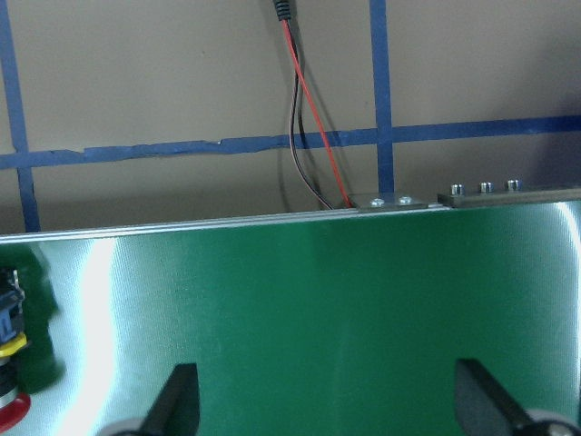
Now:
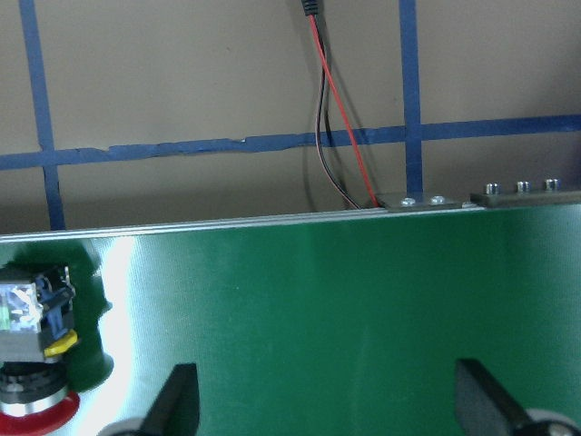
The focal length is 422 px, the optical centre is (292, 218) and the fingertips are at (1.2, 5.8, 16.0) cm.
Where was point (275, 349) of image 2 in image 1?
[254, 349]
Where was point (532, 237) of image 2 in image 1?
[496, 235]
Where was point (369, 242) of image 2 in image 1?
[341, 242]
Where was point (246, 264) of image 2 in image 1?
[223, 265]
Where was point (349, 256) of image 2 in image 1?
[321, 255]
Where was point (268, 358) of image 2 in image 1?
[247, 358]
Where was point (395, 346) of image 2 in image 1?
[372, 343]
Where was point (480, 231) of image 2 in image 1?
[448, 230]
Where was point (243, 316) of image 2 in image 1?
[222, 316]
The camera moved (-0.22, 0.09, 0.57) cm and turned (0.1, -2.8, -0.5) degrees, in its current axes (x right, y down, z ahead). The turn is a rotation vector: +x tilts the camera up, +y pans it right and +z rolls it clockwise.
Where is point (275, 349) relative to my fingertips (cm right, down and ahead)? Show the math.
In image 1: (254, 349)
Lens distortion: small
Without the rotation = (254, 349) rotated by (-0.1, 2.8, 0.5) degrees = (274, 349)
Parallax in x = 274 - 275 = -1 px, too small to triangulate
Estimated depth ≈ 21.4 cm
Right of the camera = (x - centre x) × depth / focal length = (275 - 292) × 21.4 / 422 = -0.9 cm
Down from the camera = (y - centre y) × depth / focal length = (349 - 218) × 21.4 / 422 = 6.6 cm
From the fingertips = (right, down, depth) - fingertips = (-0.9, 6.6, 21.4) - (1.2, 5.8, 16.0) = (-2.1, 0.8, 5.4) cm
Between the fingers? no
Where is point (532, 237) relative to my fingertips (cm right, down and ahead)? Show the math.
In image 1: (496, 235)
Lens distortion: small, but there's too little parallax to triangulate reliably
Estimated depth ≈ 20.0 cm
Right of the camera = (x - centre x) × depth / focal length = (532 - 292) × 20.0 / 422 = 11.4 cm
Down from the camera = (y - centre y) × depth / focal length = (237 - 218) × 20.0 / 422 = 0.9 cm
From the fingertips = (right, down, depth) - fingertips = (11.4, 0.9, 20.0) - (1.2, 5.8, 16.0) = (10.2, -4.9, 4.0) cm
Between the fingers? no
